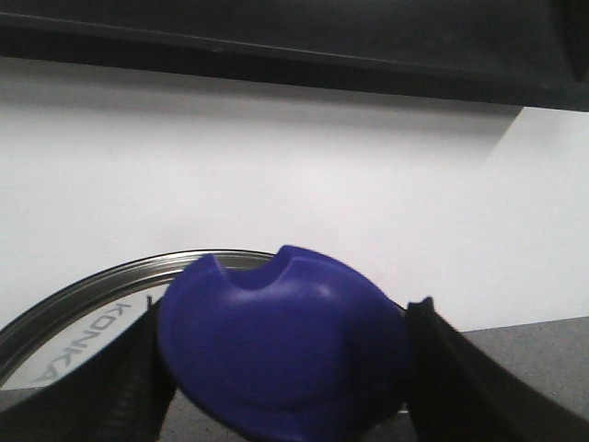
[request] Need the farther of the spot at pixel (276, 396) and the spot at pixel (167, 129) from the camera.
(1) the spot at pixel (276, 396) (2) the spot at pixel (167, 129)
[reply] 2
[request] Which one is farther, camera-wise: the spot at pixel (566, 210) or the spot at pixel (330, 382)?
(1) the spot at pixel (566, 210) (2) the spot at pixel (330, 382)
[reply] 1
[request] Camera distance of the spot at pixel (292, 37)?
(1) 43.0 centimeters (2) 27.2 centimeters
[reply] 2
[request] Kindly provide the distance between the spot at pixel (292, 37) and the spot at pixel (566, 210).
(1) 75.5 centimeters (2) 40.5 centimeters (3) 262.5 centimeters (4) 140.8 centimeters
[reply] 2
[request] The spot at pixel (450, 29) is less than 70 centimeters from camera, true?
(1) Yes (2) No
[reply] 1
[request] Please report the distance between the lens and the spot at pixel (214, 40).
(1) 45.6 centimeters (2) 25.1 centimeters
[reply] 2
